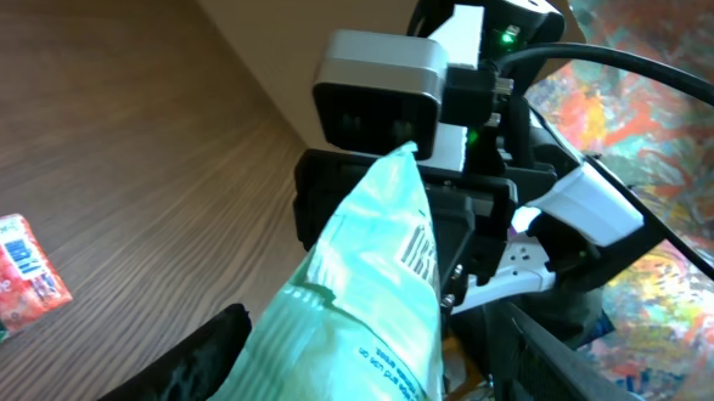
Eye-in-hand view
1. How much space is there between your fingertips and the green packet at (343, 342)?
24 mm.
